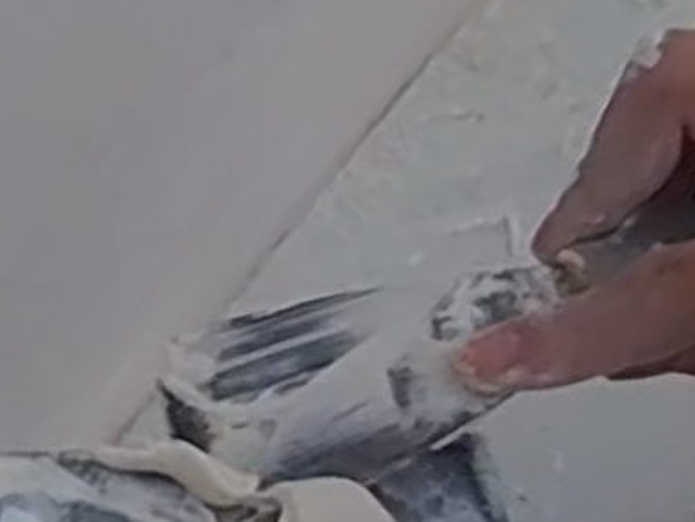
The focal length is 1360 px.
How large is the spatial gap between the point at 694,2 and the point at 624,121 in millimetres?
676

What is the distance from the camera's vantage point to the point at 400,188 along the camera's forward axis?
31.86 inches

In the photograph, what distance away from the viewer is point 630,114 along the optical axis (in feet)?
0.927

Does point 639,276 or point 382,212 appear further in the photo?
point 382,212

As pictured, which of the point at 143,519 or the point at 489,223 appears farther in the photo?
the point at 489,223

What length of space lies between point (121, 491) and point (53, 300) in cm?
23.0

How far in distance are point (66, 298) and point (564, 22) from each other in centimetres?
49.4

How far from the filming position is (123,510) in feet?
0.874

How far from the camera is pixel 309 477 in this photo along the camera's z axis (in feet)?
0.904

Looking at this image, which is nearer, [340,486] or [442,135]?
[340,486]

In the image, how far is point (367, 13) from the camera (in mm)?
639

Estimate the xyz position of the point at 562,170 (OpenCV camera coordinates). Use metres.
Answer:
(0.127, -0.053, 0.839)

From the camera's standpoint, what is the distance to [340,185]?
2.609 ft

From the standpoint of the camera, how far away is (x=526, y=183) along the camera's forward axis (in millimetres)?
826

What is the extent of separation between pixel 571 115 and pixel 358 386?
59.8 cm

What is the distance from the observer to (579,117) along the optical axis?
85.8cm

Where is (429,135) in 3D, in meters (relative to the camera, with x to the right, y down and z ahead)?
(0.048, -0.074, 0.832)

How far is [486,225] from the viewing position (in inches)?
31.83

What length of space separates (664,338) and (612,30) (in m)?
0.655

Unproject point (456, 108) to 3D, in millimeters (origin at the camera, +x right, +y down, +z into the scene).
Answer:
(65, -92, 848)

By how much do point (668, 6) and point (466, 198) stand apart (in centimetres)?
21.2
